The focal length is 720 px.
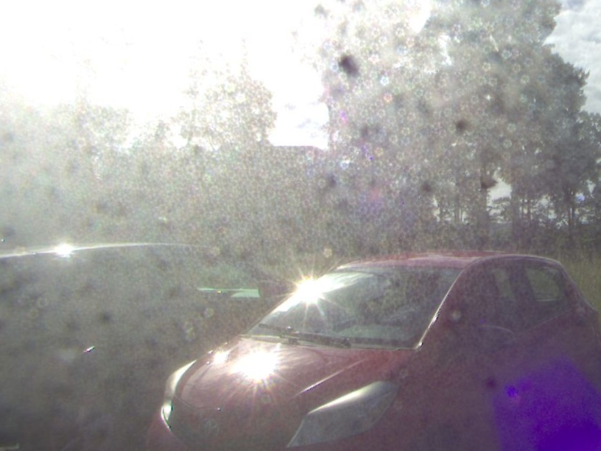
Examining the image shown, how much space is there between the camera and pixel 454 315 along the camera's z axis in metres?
4.06

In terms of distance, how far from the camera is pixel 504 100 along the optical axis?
2218 inches

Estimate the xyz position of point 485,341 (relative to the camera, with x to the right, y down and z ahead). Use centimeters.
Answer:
(106, 64, 399)

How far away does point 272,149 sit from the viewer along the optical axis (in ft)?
224

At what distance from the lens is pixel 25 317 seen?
16.4ft

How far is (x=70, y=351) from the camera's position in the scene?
204 inches

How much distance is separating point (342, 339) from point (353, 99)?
49.1 meters

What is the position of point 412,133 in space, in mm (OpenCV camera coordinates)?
(10582, -8346, 67383)

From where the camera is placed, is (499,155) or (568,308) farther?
(499,155)

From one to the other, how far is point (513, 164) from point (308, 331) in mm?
58877

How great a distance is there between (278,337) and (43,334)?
1628mm

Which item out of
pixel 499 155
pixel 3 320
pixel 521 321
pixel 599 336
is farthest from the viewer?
pixel 499 155

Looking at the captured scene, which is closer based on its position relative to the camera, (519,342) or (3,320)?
(519,342)

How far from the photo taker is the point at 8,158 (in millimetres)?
63634

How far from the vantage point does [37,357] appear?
5.00 metres

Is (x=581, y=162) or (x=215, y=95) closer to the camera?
(x=581, y=162)

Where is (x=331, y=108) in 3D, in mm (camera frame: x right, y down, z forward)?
(2682, -9221, 60067)

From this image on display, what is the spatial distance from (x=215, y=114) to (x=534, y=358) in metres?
71.1

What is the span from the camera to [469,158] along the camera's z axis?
60.3 meters

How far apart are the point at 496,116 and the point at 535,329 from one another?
5138 centimetres

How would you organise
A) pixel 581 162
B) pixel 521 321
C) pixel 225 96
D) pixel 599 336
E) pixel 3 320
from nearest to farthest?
pixel 521 321 < pixel 3 320 < pixel 599 336 < pixel 581 162 < pixel 225 96

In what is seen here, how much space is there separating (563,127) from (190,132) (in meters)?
38.1

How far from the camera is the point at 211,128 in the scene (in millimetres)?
72198
